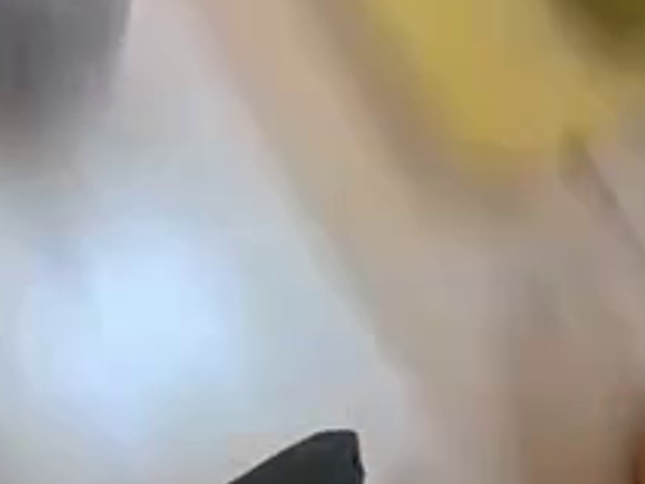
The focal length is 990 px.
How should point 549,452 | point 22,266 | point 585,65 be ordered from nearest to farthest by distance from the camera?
point 22,266 → point 549,452 → point 585,65

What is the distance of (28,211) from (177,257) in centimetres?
3.4

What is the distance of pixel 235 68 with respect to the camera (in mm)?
258

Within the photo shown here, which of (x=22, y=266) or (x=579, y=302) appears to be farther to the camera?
(x=579, y=302)

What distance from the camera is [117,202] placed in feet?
0.789

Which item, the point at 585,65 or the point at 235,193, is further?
the point at 585,65

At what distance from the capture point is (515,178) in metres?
0.276

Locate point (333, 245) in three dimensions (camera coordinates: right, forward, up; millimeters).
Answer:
(4, 255, -1)

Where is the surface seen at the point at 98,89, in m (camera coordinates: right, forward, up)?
(-0.051, 0.246, 0.035)

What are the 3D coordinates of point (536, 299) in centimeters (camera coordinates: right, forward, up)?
(6.0, 26.9, -1.6)

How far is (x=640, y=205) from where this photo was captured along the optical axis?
28.7 centimetres

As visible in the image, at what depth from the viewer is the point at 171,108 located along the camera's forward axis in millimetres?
250

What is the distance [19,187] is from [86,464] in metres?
0.064

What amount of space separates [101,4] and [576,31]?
0.136 meters

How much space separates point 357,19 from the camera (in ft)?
0.894

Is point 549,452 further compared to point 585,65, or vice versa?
point 585,65

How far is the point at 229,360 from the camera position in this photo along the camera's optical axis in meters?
0.239

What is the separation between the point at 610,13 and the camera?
0.958ft

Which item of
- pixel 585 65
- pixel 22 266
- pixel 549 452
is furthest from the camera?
pixel 585 65

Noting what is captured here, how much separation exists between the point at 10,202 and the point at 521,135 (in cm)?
13.5

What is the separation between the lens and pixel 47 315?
9.04 inches

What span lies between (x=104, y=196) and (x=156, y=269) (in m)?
0.020

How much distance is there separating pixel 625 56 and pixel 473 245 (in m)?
0.084
